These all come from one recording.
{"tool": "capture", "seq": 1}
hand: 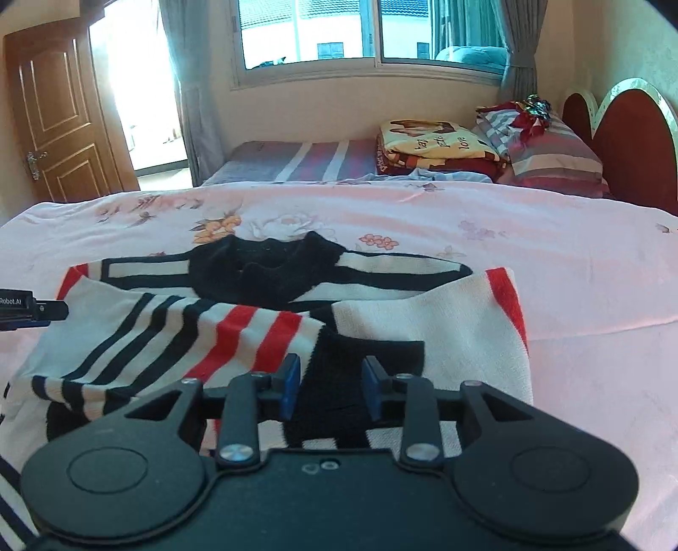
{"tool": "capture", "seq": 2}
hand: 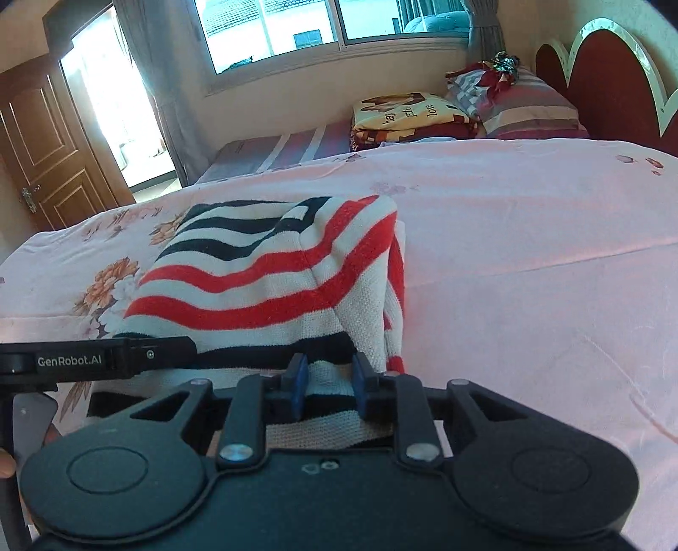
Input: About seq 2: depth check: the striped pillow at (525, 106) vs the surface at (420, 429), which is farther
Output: striped pillow at (525, 106)
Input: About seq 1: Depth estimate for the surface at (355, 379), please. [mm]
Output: 190
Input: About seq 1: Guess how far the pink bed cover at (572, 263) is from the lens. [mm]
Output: 272
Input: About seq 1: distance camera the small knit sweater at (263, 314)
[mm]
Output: 229
